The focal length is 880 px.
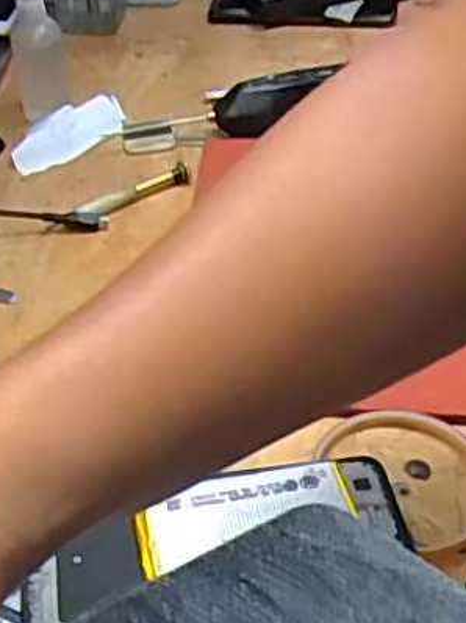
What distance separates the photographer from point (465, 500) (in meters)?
0.41

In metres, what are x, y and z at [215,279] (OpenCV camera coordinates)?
(-0.005, -0.008, 0.228)

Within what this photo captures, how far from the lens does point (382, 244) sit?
245 millimetres

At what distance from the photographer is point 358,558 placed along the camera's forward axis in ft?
0.81

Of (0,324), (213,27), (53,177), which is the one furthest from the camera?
(213,27)

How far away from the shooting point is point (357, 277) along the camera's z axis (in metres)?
0.24

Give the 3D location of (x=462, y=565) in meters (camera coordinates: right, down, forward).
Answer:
(0.100, 0.111, 0.386)

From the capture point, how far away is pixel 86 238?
1.824 feet

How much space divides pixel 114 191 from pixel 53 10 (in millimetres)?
268

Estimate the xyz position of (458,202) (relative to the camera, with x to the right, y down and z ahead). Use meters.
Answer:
(0.062, -0.029, 0.255)

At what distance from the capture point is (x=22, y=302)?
51.6cm

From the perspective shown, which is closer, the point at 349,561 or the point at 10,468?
the point at 10,468

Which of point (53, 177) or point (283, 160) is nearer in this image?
point (283, 160)

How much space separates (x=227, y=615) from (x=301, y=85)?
0.48 metres

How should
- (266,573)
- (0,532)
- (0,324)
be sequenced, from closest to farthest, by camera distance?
(0,532) → (266,573) → (0,324)

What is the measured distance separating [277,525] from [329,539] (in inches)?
0.61

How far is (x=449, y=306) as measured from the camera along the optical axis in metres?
0.27

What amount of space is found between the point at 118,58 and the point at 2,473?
1.922 ft

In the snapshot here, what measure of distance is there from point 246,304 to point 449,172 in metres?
0.07

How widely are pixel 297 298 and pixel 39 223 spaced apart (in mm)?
353

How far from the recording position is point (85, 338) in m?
0.21

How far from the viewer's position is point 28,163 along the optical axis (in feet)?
1.99

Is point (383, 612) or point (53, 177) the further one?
point (53, 177)
